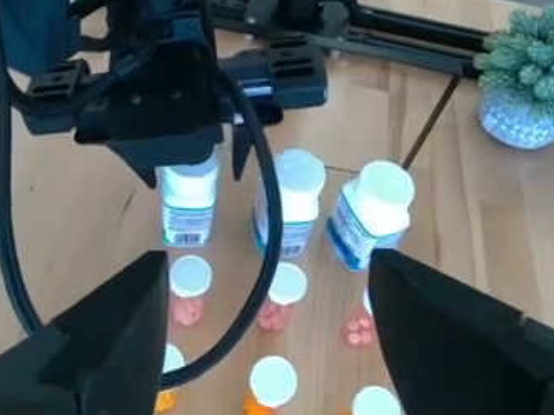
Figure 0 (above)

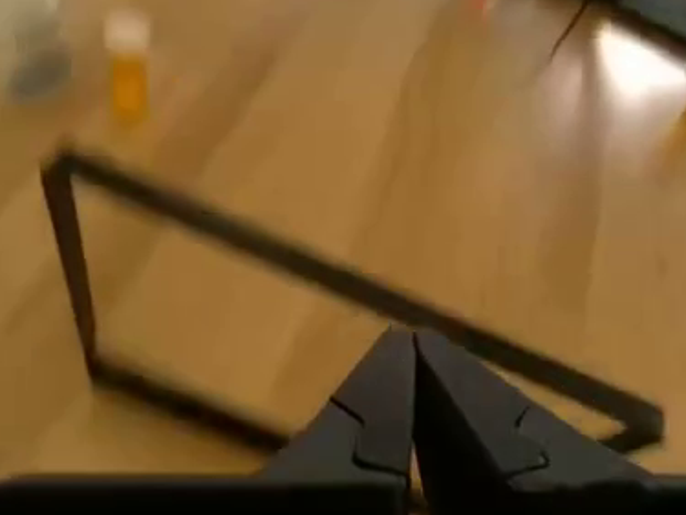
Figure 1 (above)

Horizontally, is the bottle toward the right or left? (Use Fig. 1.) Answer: left
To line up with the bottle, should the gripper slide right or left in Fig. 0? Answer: right
